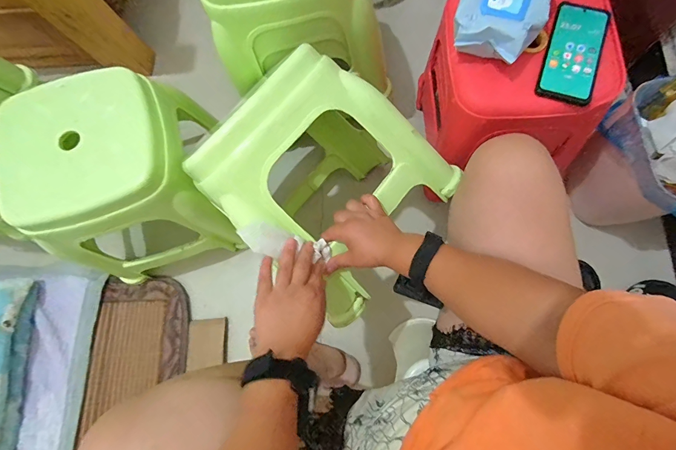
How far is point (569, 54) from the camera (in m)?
0.498
